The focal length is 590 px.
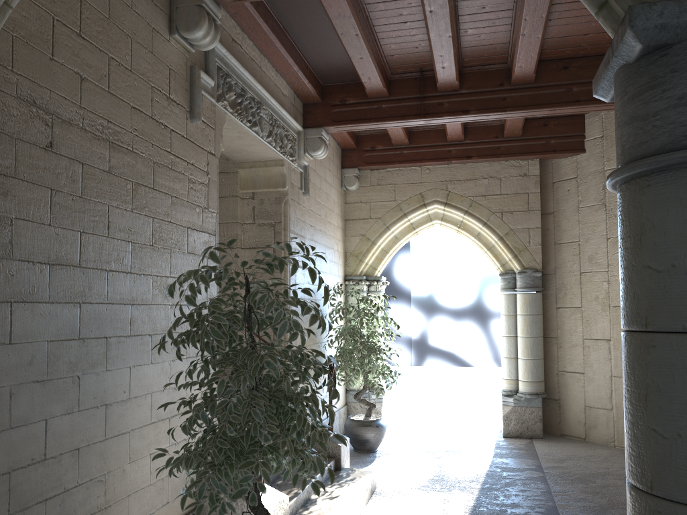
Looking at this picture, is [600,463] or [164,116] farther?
[600,463]

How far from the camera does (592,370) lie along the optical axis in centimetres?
596

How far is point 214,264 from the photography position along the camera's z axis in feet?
11.2

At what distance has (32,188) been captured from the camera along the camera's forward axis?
203 cm

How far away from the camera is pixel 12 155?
1.95m

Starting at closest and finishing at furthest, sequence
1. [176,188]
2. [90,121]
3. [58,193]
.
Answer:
[58,193] < [90,121] < [176,188]

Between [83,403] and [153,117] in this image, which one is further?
[153,117]

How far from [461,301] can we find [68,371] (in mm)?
6624

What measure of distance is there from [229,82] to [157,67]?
0.84 metres

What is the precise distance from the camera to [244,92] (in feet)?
12.6

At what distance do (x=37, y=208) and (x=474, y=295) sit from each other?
6.81 m

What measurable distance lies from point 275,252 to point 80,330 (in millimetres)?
2575

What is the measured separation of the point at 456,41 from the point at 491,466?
11.3 feet

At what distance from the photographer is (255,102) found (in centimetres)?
407

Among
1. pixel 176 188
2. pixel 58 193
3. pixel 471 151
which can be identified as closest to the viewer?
pixel 58 193

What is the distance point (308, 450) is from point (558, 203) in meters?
4.90

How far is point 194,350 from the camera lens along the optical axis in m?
3.16

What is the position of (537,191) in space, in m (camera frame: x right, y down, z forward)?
(2.06, -0.99, 6.29)

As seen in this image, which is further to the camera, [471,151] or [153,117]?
[471,151]

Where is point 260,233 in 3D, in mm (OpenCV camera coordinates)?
(-668, -421, 4794)

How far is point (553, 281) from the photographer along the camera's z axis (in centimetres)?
637

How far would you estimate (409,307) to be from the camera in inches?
331

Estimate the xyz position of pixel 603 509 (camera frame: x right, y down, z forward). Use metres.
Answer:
(1.72, 1.49, 3.94)
